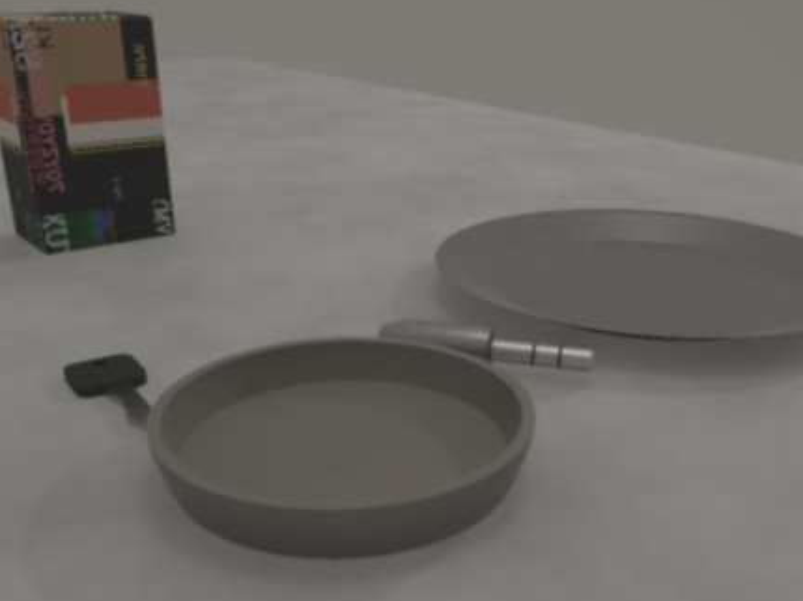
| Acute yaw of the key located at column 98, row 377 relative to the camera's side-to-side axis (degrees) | 58 |
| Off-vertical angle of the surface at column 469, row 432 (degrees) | 90 |
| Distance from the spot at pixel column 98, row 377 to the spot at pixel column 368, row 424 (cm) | 8 |
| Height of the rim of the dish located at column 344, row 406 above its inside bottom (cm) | 1 |
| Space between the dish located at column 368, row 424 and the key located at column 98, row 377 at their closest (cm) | 1 |
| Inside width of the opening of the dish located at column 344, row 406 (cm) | 8 |
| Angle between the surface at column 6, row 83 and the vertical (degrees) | 1 |
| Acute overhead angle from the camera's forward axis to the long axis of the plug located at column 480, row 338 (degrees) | 73 |
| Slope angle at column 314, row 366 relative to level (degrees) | 74 |
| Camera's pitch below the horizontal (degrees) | 19 |
